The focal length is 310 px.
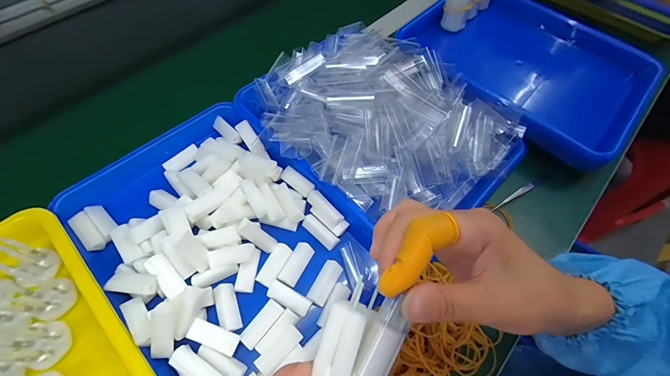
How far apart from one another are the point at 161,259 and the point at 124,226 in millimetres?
76

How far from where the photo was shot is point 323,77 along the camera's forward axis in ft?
1.318

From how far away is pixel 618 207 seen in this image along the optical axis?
1090 millimetres

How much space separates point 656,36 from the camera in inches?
23.23

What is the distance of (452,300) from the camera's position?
0.565ft

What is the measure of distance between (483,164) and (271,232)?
0.272 m

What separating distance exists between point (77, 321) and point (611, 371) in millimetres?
452

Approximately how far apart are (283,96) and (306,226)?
0.180 meters

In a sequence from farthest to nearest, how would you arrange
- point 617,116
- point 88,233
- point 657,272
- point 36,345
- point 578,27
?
point 617,116 > point 578,27 > point 88,233 > point 36,345 > point 657,272

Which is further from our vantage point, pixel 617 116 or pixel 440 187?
pixel 617 116

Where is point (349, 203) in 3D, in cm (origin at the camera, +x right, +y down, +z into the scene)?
(1.6, 1.7, 35.5)

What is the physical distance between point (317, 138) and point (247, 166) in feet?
0.292

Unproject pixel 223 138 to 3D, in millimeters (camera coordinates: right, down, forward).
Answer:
(-144, -64, 406)

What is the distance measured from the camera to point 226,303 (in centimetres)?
30.8

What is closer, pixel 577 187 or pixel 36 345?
pixel 36 345

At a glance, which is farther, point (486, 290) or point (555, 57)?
point (555, 57)

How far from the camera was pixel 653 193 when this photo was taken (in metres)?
1.008

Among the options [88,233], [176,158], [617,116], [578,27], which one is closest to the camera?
[88,233]

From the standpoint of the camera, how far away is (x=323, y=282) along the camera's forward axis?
0.329m

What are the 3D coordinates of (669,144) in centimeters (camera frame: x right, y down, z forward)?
(91.5, -12.0, 85.9)

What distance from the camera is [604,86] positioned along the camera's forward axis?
552 millimetres

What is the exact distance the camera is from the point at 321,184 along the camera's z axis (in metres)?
0.367

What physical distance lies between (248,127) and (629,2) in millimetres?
723
